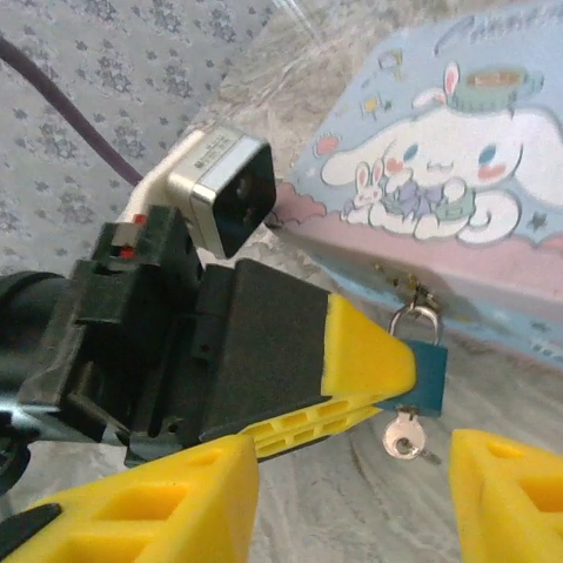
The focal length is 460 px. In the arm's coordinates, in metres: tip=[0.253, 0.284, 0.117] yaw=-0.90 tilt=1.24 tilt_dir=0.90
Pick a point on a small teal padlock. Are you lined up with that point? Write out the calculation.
Small teal padlock: at (423, 399)
Where the gripper would land if it went straight down: (421, 490)
Gap right in the picture ≈ -0.005 m
Gap up in the picture ≈ 0.034 m
Picture right, in the arm's axes = (cos(yaw), sin(yaw)) = (cos(-0.90), sin(-0.90)) = (0.622, -0.783)
Picture up, in the arm's axes = (-sin(yaw), cos(yaw)) = (0.783, 0.622)
Move = gap right × picture right + gap up × picture up = -0.005 × (0.622, -0.783) + 0.034 × (0.783, 0.622) = (0.024, 0.025) m
Goal = tip + move = (0.253, 0.284) + (0.024, 0.025) = (0.277, 0.309) m
Length of the move = √(0.024² + 0.025²) = 0.035 m
Lined up (within 0.02 m)? 0.035 ≥ 0.02, so no
